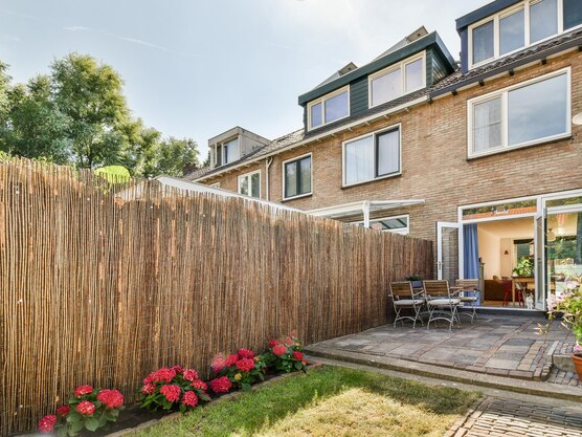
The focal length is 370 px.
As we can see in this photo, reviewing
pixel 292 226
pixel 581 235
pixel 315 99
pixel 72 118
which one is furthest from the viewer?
pixel 72 118

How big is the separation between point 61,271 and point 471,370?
14.1 ft

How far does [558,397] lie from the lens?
3498 mm

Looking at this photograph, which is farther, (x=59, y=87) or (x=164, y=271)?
(x=59, y=87)

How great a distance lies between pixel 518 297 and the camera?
11.1m

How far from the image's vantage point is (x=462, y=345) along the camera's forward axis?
5.41 metres

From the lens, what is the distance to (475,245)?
9332mm

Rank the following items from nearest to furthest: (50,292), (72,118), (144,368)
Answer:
(50,292) → (144,368) → (72,118)

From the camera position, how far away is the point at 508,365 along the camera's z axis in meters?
4.26

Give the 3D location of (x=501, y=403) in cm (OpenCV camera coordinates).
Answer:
(197, 173, 342)

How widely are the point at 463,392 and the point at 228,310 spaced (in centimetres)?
268

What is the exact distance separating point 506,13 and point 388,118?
3715 mm

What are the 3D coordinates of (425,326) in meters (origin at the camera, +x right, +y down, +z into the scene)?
(2.65, 2.12, 7.24)

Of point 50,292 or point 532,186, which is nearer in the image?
point 50,292

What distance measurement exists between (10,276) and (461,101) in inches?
378

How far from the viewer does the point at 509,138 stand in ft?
27.3

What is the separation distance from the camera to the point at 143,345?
3.63m

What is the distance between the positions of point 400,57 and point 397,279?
7.03m

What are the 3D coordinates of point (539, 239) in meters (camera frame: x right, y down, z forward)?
(5.25, 0.44, 7.70)

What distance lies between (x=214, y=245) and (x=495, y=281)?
10514 mm

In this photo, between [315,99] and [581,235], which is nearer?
[581,235]

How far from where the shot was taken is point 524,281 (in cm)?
1036

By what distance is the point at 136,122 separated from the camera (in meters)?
25.2
